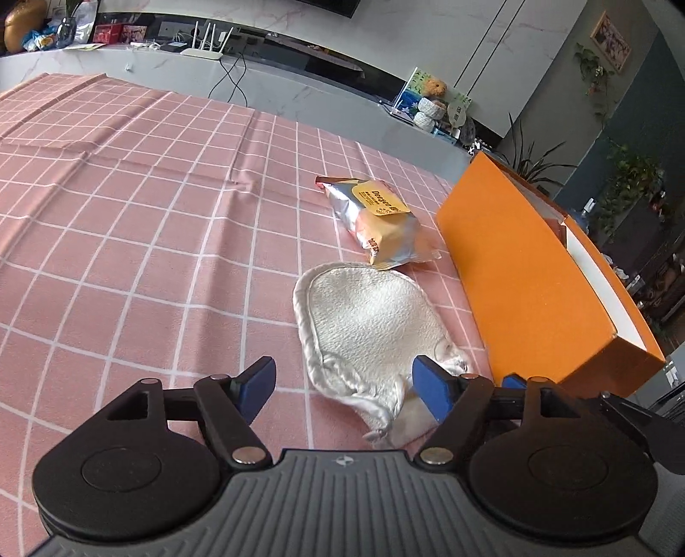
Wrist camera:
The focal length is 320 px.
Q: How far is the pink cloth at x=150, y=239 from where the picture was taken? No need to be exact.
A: Approximately 20 centimeters
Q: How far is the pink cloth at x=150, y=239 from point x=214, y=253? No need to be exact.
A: Approximately 5 centimeters
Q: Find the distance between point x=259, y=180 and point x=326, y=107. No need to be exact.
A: Approximately 120 centimeters
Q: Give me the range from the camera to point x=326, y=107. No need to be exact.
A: Approximately 128 centimeters
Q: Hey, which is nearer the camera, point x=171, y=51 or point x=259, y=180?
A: Point x=259, y=180
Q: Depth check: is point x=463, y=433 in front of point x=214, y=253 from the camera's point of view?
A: Yes
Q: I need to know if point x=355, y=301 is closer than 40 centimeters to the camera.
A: Yes
